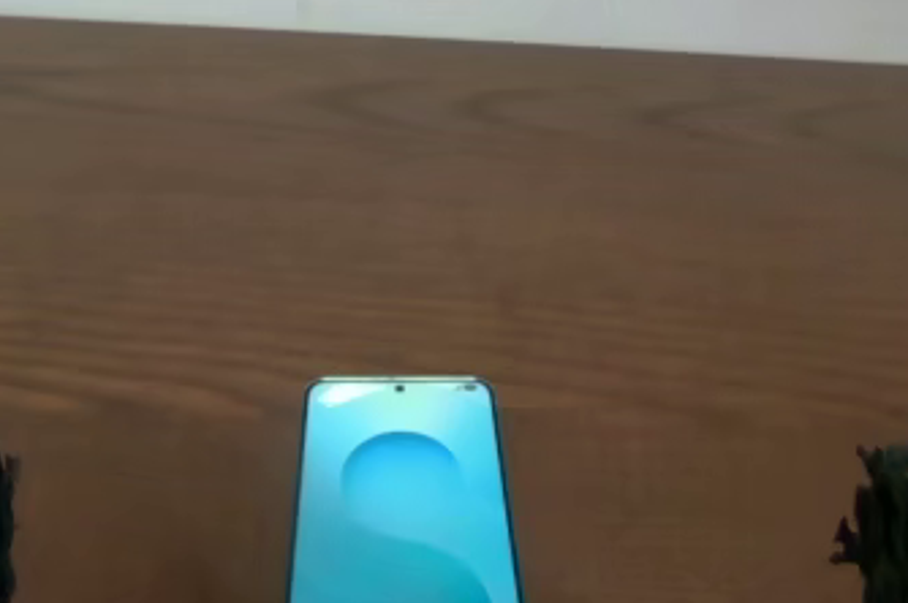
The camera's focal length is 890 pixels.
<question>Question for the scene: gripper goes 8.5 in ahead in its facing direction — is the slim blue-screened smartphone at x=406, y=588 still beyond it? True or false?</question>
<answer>False.</answer>
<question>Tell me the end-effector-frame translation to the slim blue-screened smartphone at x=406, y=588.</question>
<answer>Left 0.3 in, then down 5.9 in, then forward 4.3 in.</answer>
